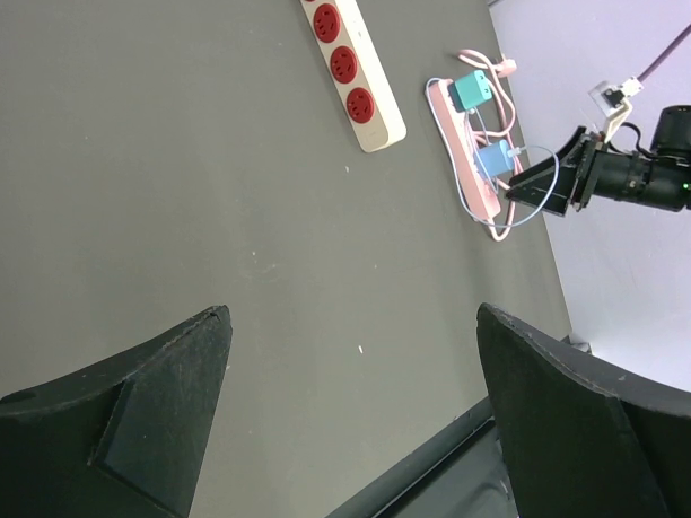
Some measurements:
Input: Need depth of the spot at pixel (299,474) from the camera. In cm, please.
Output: 35.3
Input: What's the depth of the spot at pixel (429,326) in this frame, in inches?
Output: 20.1
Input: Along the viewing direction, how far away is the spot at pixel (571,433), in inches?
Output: 3.3
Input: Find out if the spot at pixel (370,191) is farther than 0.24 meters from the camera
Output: Yes
